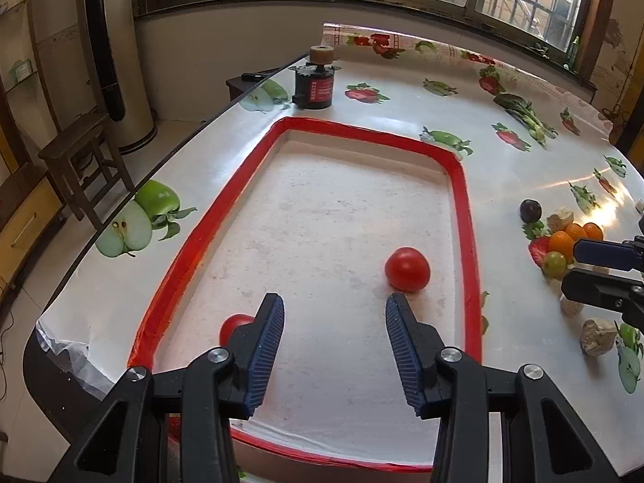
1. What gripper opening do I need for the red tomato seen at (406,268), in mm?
About 33 mm
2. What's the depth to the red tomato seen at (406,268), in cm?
About 19.1 cm
